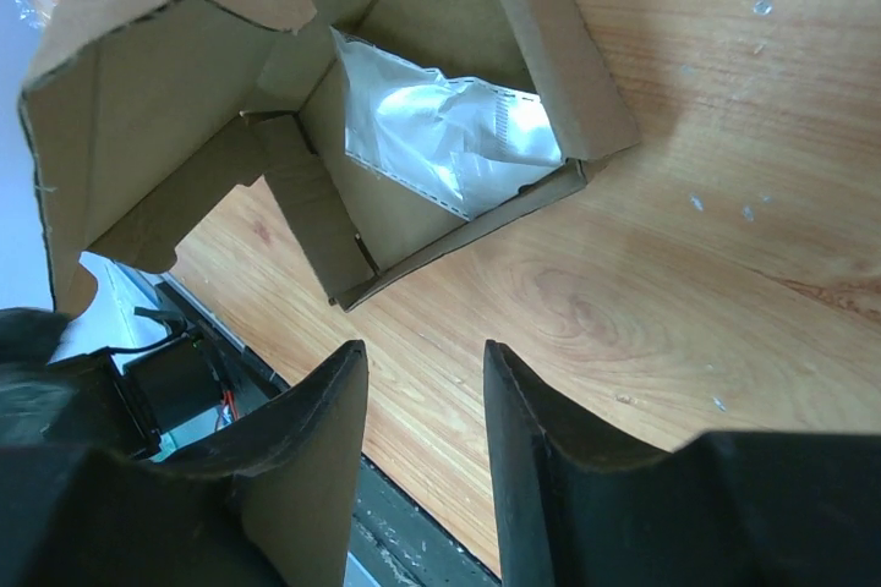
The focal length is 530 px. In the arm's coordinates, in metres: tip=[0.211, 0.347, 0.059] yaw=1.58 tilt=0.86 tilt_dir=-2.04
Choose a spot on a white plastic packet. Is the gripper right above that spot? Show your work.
White plastic packet: pixel (453, 135)
Where the gripper would land: (506, 295)
Error right in the image ≈ -0.016 m
Error up in the image ≈ 0.052 m
Image right, in the arm's axes = (cos(yaw), sin(yaw)) = (cos(1.58), sin(1.58)) = (-0.009, 1.000)
Image up, in the arm's axes = (-sin(yaw), cos(yaw)) = (-1.000, -0.009)
Move = error right · image right + error up · image up = -0.016 · (-0.009, 1.000) + 0.052 · (-1.000, -0.009) = (-0.052, -0.016) m
New position = tip + move = (0.211, 0.347) + (-0.052, -0.016) = (0.159, 0.331) m
Distance to move = √((-0.052)² + (-0.016)²) = 0.054 m
Lined up (within 0.02 m)? 0.054 ≥ 0.02, so no
